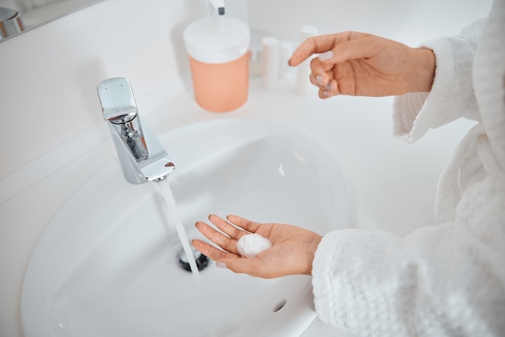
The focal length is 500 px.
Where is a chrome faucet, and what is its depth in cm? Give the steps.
Location: (132, 134)
Edges: (106, 79), (155, 180)
Apparent span = √((155 - 106)² + (180 - 79)²) = 112 px
True span ≈ 12.8 cm
Distance from the camera = focal length · true span / apparent span = 500 · 12.8 / 112 = 57.1 cm
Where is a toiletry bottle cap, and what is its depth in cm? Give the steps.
Location: (217, 40)
Edges: (184, 41), (249, 37)
Apparent span = √((249 - 184)² + (41 - 37)²) = 65 px
True span ≈ 9.3 cm
Distance from the camera = focal length · true span / apparent span = 500 · 9.3 / 65 = 71.5 cm
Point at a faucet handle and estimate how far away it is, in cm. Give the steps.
Location: (117, 100)
Edges: (109, 78), (125, 123)
Apparent span = √((125 - 109)² + (123 - 78)²) = 48 px
True span ≈ 5.4 cm
Distance from the camera = focal length · true span / apparent span = 500 · 5.4 / 48 = 56.2 cm
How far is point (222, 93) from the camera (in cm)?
77.6
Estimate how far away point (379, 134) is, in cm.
76.9
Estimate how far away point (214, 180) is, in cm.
75.5
